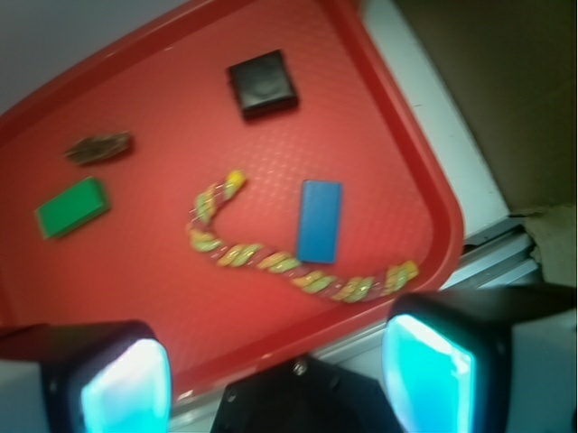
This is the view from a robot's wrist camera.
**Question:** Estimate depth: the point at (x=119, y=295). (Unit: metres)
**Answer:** 0.238m

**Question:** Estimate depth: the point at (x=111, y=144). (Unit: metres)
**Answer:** 0.239m

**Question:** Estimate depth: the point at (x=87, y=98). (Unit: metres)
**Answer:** 0.253m

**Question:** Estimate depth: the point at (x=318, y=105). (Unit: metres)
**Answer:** 0.240m

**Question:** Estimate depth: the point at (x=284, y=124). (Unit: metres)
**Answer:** 0.241m

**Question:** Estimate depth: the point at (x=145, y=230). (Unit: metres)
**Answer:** 0.240m

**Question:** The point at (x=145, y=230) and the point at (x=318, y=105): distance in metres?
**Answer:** 0.174m

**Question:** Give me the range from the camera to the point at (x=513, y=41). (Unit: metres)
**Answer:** 0.162m

